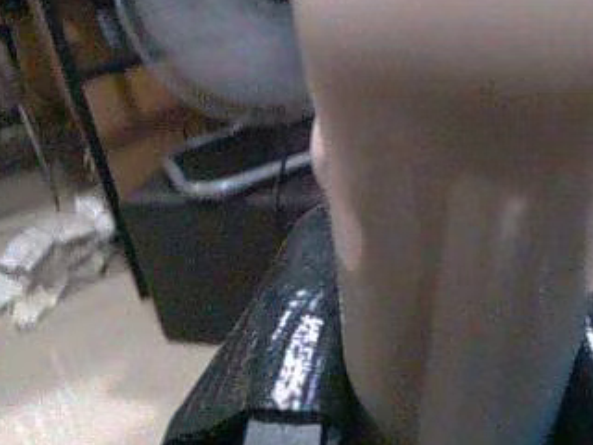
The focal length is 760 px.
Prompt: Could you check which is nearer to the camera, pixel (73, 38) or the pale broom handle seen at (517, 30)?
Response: pale broom handle seen at (517, 30)

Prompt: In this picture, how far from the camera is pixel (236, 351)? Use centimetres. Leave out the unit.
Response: 6.7

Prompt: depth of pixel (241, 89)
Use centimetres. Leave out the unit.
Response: 101.2

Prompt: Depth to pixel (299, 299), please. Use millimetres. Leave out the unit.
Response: 67

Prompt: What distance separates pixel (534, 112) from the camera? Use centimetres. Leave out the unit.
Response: 5.4

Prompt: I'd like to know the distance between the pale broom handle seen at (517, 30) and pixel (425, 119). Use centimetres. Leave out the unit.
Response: 0.9

